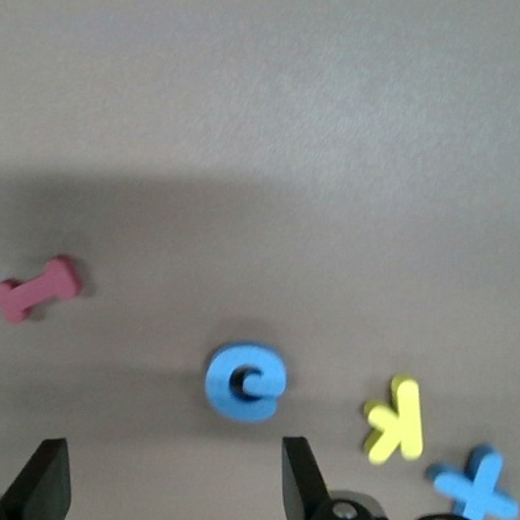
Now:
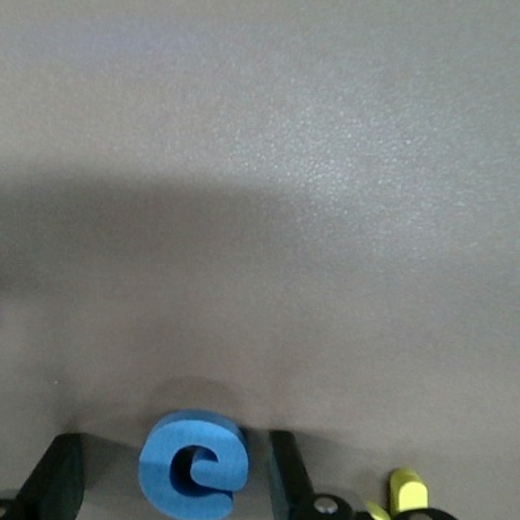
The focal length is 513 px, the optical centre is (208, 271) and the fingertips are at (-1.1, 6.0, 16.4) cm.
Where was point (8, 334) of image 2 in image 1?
[105, 295]
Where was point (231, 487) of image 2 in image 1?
[274, 393]
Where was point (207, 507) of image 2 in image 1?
[258, 409]
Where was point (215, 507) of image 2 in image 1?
[263, 409]
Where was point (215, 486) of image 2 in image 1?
[262, 393]
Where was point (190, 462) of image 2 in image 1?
[242, 377]
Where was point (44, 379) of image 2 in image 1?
[133, 326]
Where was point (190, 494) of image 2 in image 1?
[244, 401]
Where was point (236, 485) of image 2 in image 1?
[277, 391]
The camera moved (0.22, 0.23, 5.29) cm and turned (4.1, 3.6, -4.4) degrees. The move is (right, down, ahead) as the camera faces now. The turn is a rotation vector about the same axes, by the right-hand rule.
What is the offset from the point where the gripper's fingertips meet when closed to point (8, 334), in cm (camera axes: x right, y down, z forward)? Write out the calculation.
Match in image 1: (105, 295)
Lens distortion: small
Corrected for the turn = (105, 295) rotated by (-4.1, -3.6, 4.4) degrees = (67, 323)
Shift in x = 67 - 8 = 59 px
Pixels from centre = 67 - 208 = -141 px
Depth = (focal length * move right - pixels from centre * move ahead) / shift = (513 * 0.22 - (-141) * 5.29) / 59 = (112.86 - (-745.89)) / 59 = 858.75 / 59 = 14.6 cm
Right of the camera = (x - centre x) * depth / focal length = (8 - 208) * 14.6 / 513 = -5.7 cm
Down from the camera = (y - centre y) * depth / focal length = (334 - 271) * 14.6 / 513 = 1.8 cm
Offset = (right, down, depth) - fingertips = (-5.7, 1.8, 14.6) - (-1.1, 6.0, 16.4) = (-4.6, -4.2, -1.8) cm
Between the fingers? no
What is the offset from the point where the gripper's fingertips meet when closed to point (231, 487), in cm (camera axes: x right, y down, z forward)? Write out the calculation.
Match in image 1: (274, 393)
Lens distortion: small
Corrected for the turn = (274, 393) rotated by (-4.1, -3.6, 4.4) degrees = (231, 435)
Shift in y = 435 - 487 = -52 px
Pixels from centre = 435 - 271 = 164 px
Depth = (focal length * move down - pixels from centre * move ahead) / shift = (513 * 0.23 - 164 * 5.29) / (-52) = (117.99 - 867.56) / (-52) = -749.57 / (-52) = 14.4 cm
Right of the camera = (x - centre x) * depth / focal length = (231 - 208) * 14.4 / 513 = 0.6 cm
Down from the camera = (y - centre y) * depth / focal length = (487 - 271) * 14.4 / 513 = 6.1 cm
Offset = (right, down, depth) - fingertips = (0.6, 6.1, 14.4) - (-1.1, 6.0, 16.4) = (1.7, 0.1, -2.0) cm
Between the fingers? yes
